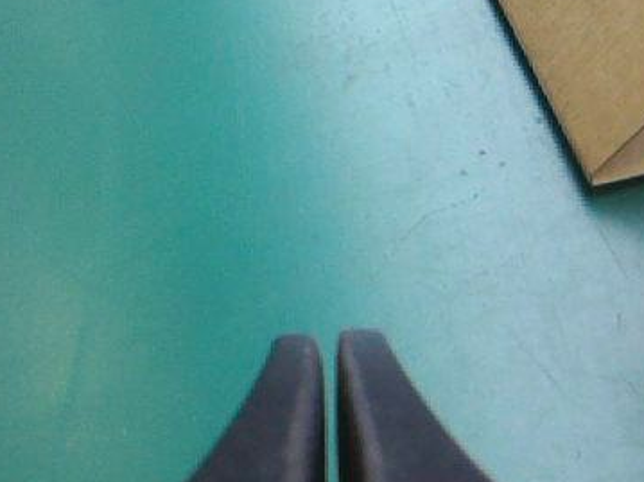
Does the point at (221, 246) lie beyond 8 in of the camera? Yes
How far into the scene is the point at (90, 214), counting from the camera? 16.0 in
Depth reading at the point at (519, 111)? 15.4 in
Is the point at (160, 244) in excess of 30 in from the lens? No
